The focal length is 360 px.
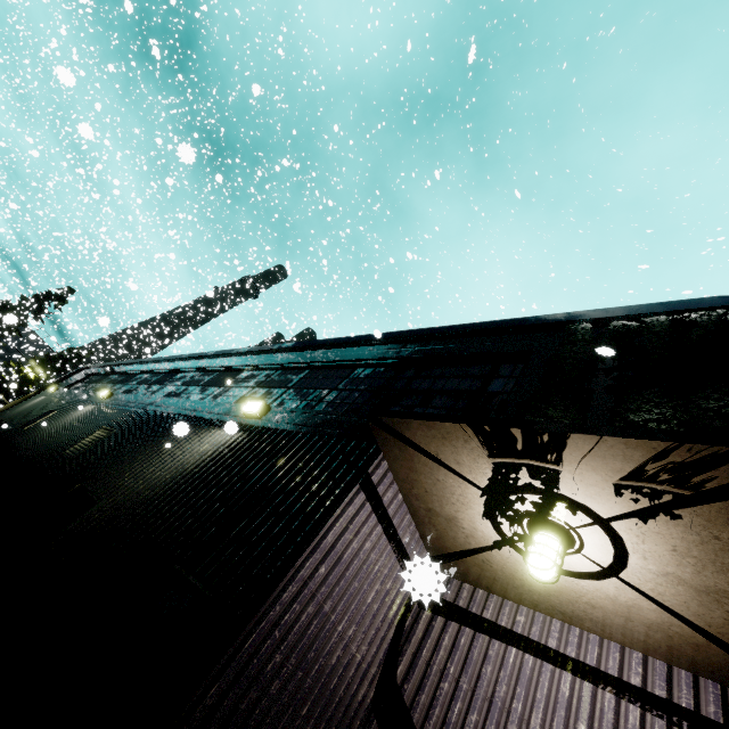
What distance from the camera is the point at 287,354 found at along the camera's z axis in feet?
28.1

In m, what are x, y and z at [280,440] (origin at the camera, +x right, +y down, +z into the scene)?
(-1.16, 1.05, 5.04)

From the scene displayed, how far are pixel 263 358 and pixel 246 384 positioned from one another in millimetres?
1051

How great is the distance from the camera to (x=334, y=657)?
335 cm

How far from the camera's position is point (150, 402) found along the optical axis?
9.40 m

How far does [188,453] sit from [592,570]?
5442mm

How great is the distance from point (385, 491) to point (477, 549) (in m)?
1.15

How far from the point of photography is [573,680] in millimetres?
3299

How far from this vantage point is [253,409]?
5.94 meters

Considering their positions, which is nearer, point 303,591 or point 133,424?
point 303,591

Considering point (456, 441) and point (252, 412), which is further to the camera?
point (252, 412)

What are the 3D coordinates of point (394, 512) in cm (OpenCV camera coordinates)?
(34, 165, 408)

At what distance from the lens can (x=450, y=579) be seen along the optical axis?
178 inches

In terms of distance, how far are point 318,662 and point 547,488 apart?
2.51m

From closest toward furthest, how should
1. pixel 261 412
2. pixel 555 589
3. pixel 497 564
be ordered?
pixel 555 589 < pixel 497 564 < pixel 261 412

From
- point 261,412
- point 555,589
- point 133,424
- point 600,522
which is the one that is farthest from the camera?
point 133,424

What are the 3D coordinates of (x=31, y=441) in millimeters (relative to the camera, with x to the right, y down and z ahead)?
(-9683, 2235, 10594)

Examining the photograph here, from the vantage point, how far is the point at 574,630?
362cm

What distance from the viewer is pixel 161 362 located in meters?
14.0

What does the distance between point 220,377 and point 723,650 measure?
9.61 meters

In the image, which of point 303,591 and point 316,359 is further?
point 316,359

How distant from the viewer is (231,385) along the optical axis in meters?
8.59

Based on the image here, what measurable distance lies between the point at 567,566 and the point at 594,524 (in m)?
0.70
